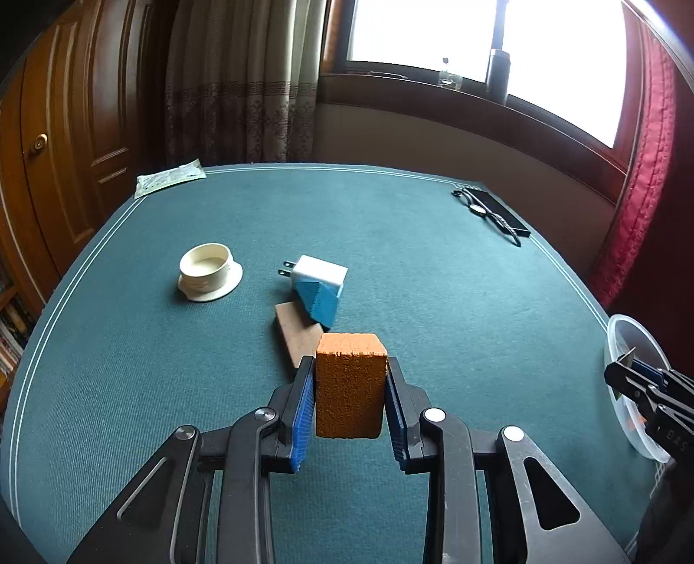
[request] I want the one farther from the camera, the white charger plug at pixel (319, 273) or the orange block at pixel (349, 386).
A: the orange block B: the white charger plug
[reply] B
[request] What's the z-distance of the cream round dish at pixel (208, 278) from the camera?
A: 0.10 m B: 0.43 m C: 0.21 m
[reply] C
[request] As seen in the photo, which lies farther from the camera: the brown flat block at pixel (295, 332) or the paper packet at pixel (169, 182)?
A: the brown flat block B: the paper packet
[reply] B
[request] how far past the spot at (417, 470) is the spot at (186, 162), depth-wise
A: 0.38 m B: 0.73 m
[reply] B
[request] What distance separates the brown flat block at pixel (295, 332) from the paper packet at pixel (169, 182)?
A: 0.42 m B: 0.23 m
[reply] A
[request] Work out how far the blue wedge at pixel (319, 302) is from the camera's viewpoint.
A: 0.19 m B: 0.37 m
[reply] A
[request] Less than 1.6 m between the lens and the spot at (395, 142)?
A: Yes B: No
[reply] A
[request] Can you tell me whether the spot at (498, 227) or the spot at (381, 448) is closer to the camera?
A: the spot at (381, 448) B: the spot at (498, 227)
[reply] A
